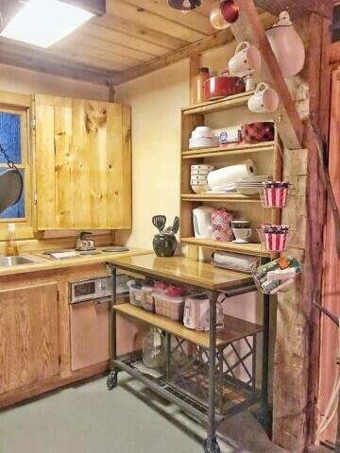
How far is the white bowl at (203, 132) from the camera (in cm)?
240.0
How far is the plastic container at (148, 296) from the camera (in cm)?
251.0
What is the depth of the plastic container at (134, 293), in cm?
262.1
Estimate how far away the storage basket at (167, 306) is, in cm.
232.6
